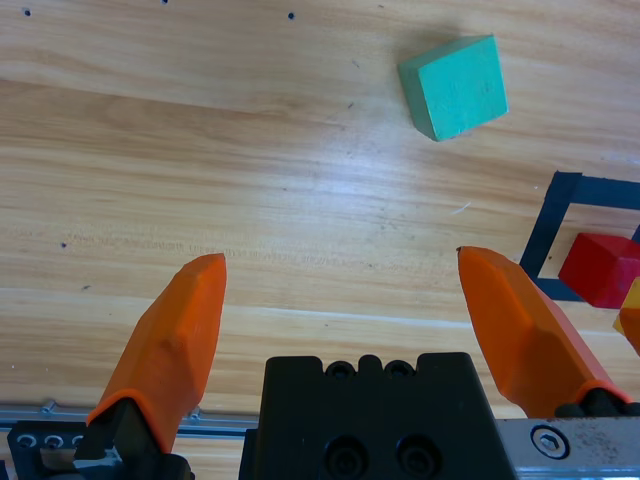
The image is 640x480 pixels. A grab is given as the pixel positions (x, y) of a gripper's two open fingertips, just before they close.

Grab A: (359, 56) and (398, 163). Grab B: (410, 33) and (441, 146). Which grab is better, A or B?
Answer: B

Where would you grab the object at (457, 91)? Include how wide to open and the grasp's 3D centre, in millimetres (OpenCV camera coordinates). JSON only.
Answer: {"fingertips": [[412, 157], [478, 3]], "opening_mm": 87, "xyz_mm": [71, -91, 226]}

